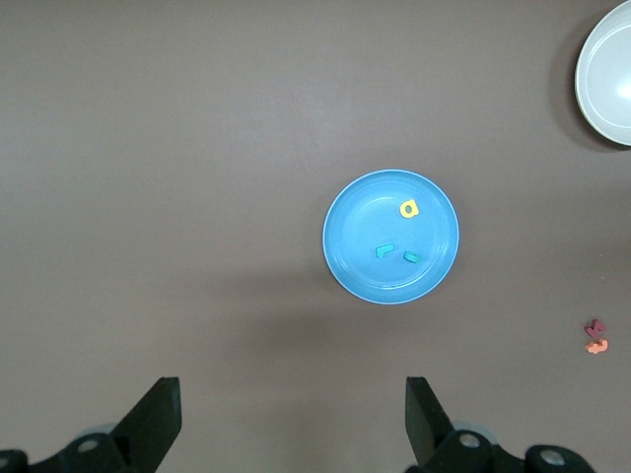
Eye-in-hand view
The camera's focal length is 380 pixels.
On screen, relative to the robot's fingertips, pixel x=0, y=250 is higher.
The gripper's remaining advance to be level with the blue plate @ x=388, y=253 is 410 mm.
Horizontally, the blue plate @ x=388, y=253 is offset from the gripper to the right.
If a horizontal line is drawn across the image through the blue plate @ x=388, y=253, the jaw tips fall below it.
